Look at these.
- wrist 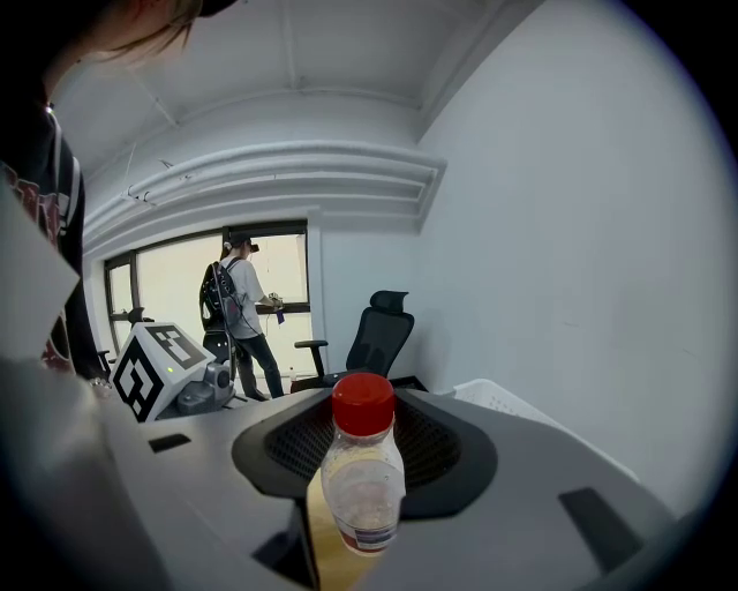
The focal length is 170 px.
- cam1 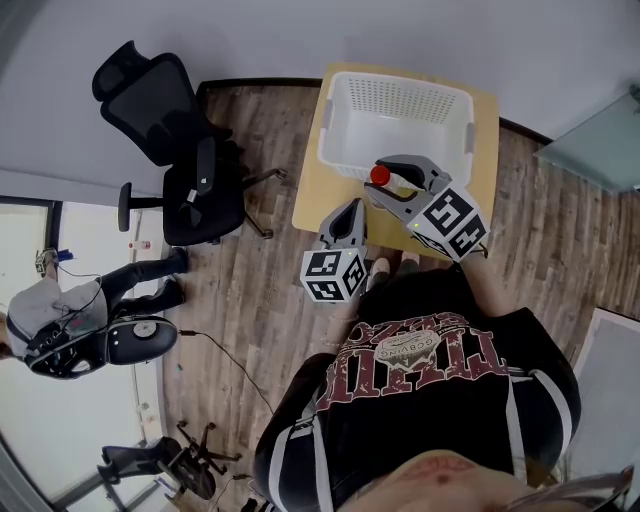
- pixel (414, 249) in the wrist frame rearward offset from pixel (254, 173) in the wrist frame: 2.0 feet
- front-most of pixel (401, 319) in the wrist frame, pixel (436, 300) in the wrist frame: pixel (401, 319) in the wrist frame
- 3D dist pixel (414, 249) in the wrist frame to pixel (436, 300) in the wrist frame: 1.8 feet
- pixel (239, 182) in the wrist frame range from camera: 3.7 feet
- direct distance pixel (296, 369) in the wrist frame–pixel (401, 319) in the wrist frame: 4.5 feet
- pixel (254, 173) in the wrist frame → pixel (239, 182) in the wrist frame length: 0.9 feet
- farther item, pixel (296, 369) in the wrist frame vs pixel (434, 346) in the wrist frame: pixel (296, 369) in the wrist frame
